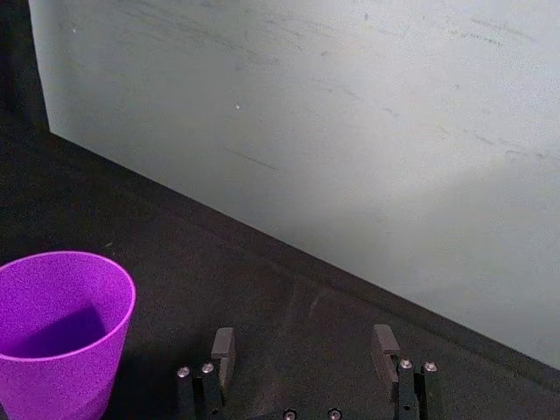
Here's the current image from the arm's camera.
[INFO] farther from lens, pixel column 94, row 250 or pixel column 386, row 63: Pixel column 386, row 63.
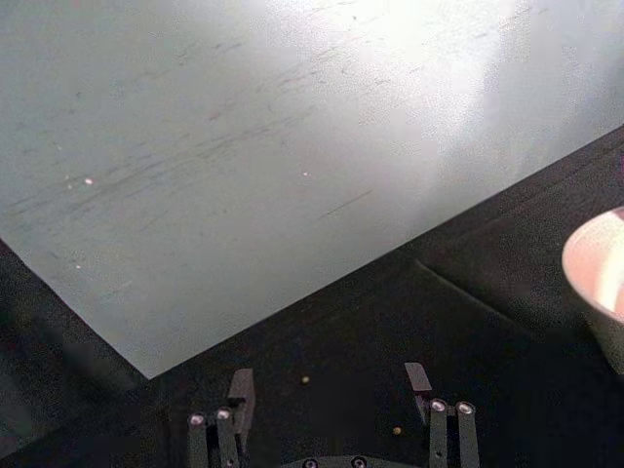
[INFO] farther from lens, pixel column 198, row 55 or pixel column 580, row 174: Pixel column 198, row 55.
